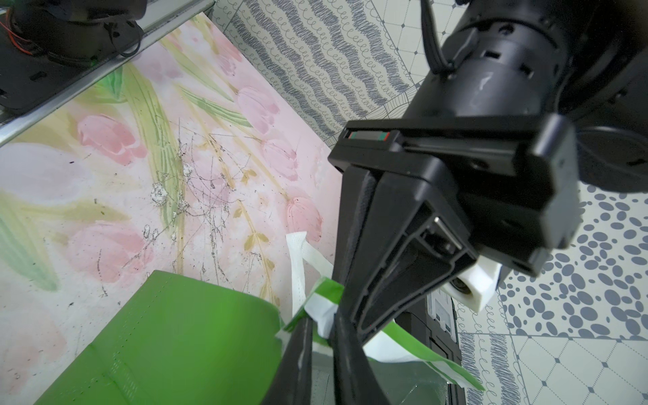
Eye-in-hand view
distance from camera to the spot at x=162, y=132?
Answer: Depth: 327 mm.
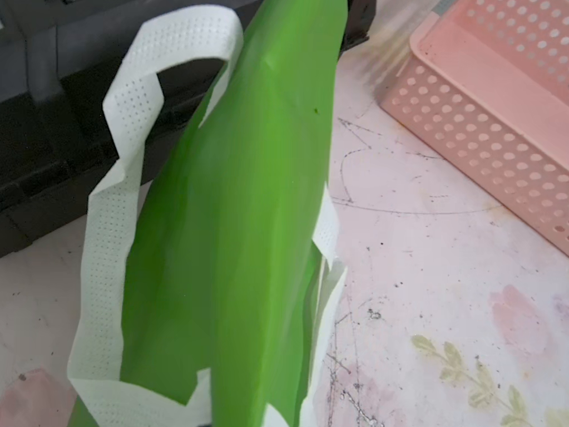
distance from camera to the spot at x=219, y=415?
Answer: Depth: 69 mm.
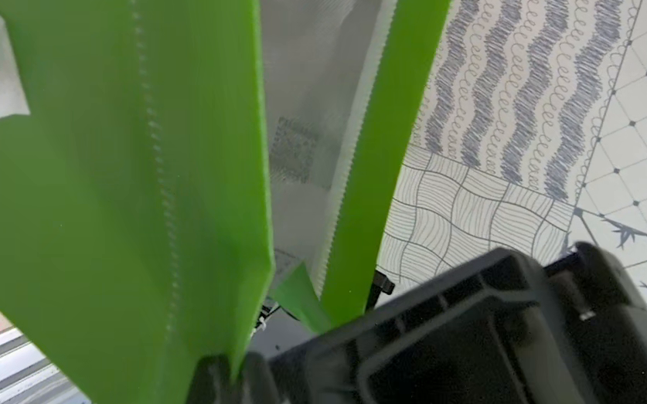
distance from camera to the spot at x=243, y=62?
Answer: Depth: 74 mm.
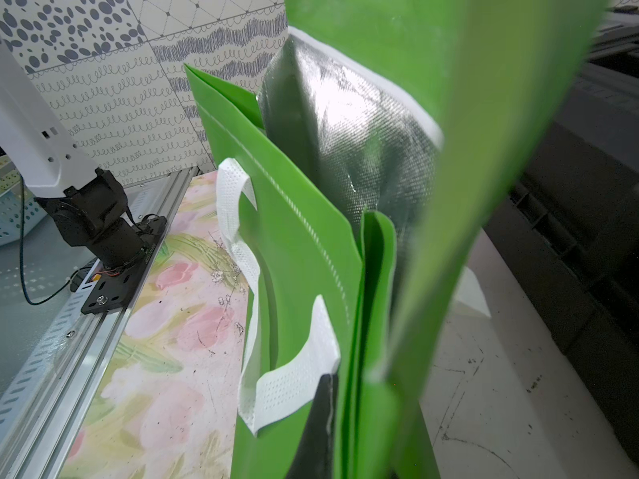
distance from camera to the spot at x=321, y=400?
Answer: Depth: 79 mm.
